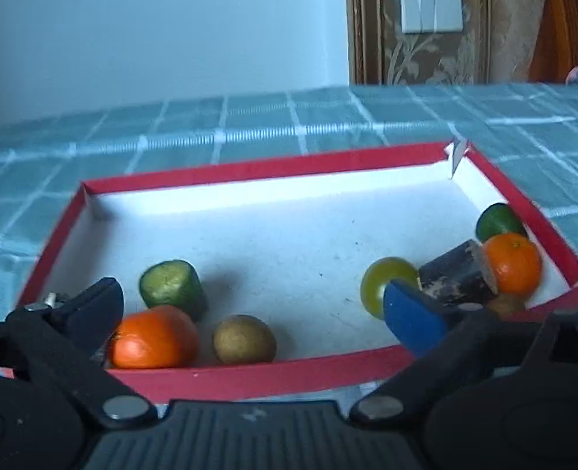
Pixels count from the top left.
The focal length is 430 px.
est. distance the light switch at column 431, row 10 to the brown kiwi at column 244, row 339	87.8 centimetres
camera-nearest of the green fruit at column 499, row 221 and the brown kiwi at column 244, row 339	The brown kiwi
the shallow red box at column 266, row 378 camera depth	18.3 centimetres
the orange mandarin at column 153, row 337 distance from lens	18.0 centimetres
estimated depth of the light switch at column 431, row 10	81.5 centimetres
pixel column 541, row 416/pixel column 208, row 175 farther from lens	Pixel column 208, row 175
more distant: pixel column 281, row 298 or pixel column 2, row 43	Pixel column 2, row 43
